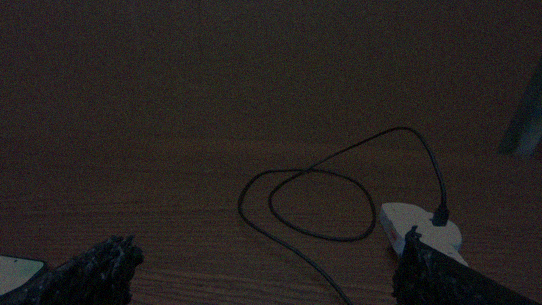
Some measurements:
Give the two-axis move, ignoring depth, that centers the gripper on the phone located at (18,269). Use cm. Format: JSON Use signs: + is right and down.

{"right_cm": -26.6, "down_cm": 16.4}

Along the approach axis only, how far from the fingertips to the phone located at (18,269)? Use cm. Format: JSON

{"result_cm": 13.7}

